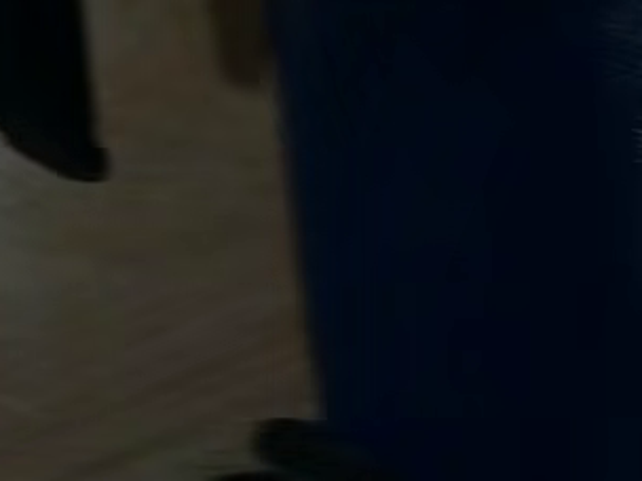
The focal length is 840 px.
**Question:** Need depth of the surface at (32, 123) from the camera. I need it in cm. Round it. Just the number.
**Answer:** 9

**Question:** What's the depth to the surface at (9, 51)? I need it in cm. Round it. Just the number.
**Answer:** 8

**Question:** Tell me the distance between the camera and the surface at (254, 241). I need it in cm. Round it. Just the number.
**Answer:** 15

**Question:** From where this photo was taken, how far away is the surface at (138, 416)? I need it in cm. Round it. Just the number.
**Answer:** 17

